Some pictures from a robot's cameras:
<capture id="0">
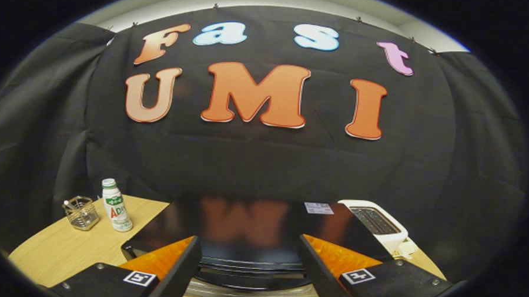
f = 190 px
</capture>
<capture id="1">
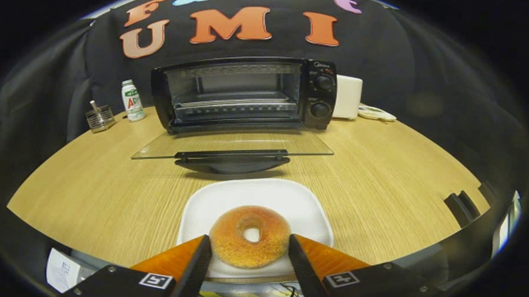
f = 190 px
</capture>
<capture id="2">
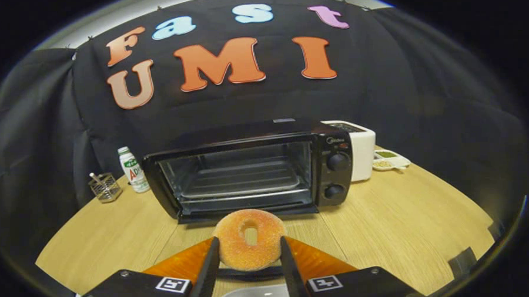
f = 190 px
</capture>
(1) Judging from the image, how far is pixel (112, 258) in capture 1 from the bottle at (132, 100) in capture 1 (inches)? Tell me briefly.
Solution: Just about 24.0 inches.
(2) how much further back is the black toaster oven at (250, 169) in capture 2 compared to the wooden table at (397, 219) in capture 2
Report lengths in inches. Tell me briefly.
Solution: 7.0 inches, approximately.
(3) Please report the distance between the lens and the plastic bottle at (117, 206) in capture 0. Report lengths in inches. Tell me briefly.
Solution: Maybe 14.7 inches.
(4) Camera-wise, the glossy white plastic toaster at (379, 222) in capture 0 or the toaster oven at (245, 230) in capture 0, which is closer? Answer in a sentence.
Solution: It's the toaster oven.
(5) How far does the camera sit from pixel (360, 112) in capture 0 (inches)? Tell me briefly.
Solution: Approximately 28.5 inches.
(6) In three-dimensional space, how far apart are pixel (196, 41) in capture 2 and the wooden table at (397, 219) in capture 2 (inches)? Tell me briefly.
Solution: 42.4 inches
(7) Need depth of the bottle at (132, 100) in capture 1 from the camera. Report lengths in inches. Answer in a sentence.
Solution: It's roughly 21.0 inches from the lens.
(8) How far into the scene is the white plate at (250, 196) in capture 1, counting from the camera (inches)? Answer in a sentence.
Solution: It's 8.2 inches away.
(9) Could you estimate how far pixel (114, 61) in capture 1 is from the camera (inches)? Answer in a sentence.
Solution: It's roughly 30.2 inches from the lens.
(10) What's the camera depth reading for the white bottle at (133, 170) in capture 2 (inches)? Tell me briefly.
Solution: Maybe 20.6 inches.
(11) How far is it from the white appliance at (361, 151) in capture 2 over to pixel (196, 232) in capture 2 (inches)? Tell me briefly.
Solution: Best guess: 16.8 inches.
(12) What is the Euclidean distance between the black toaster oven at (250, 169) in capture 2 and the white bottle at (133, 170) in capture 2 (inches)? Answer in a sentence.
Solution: That's roughly 15.7 inches.
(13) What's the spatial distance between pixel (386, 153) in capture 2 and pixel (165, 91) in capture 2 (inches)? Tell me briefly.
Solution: About 40.9 inches, straight-line.
